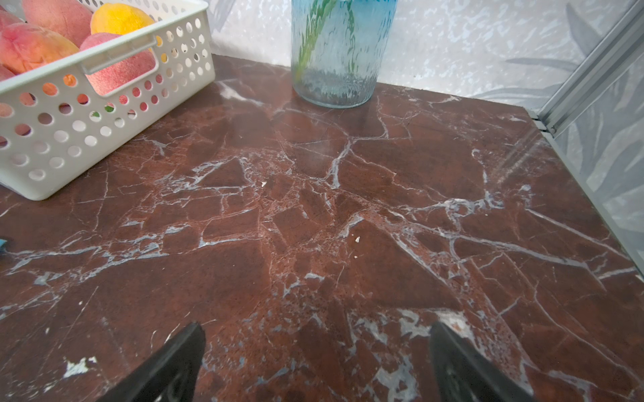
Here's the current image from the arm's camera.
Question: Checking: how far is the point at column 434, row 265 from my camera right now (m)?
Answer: 0.188 metres

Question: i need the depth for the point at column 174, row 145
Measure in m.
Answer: 0.243 metres

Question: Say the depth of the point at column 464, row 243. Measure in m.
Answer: 0.203 metres

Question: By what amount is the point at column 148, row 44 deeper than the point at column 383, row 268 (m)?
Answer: 0.035 metres

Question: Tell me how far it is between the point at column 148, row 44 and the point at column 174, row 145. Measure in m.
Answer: 0.089 metres

